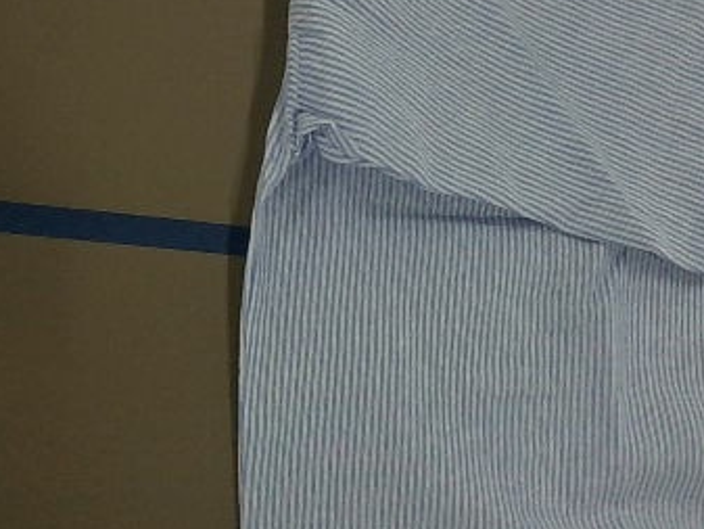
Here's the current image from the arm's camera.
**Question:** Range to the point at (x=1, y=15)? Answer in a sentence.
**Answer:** The depth of the point at (x=1, y=15) is 306 mm.

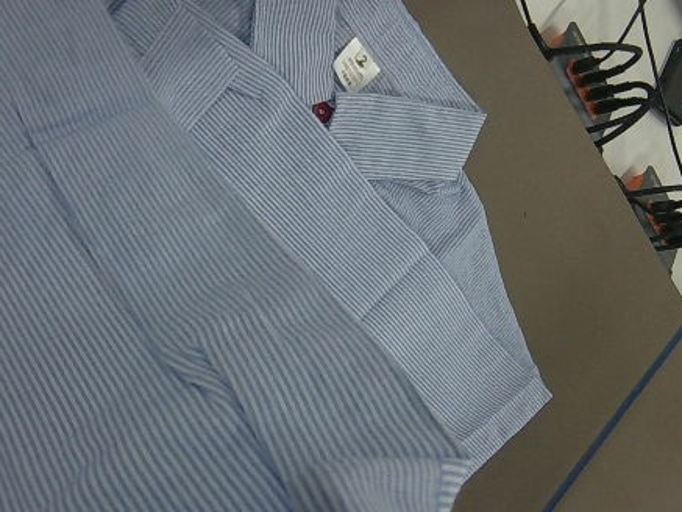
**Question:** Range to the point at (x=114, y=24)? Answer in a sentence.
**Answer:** The depth of the point at (x=114, y=24) is 347 mm.

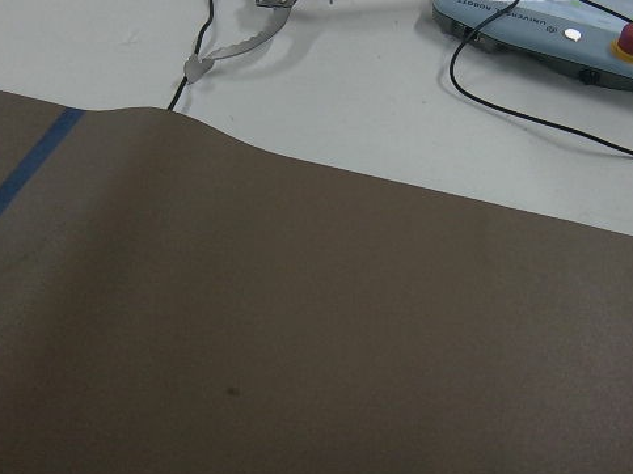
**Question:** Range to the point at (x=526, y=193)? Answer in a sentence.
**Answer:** The depth of the point at (x=526, y=193) is 430 mm.

